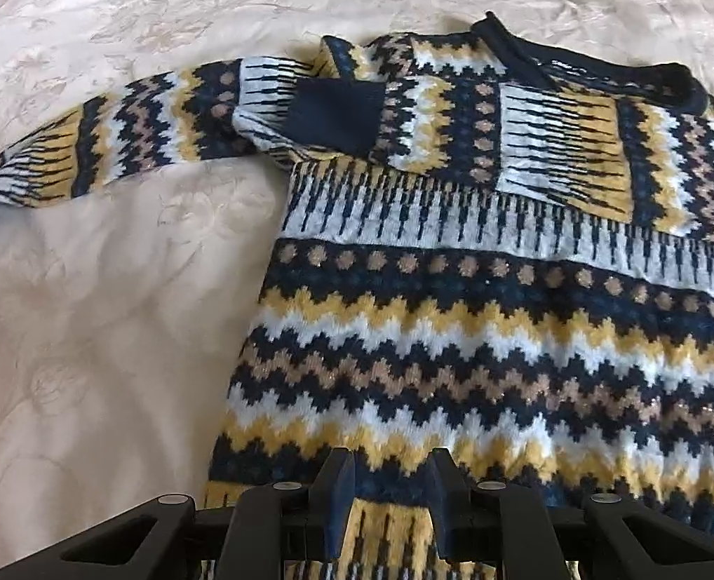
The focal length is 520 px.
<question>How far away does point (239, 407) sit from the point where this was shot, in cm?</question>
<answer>About 24.7 centimetres</answer>
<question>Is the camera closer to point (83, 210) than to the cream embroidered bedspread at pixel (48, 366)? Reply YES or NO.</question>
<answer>NO</answer>
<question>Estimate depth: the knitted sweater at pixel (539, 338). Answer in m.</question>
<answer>About 0.259 metres</answer>
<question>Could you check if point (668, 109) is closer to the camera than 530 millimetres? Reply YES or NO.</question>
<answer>YES</answer>
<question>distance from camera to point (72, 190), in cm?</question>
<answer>About 34.2 centimetres</answer>
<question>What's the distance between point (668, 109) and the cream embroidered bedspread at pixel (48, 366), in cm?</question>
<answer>About 45.4 centimetres</answer>
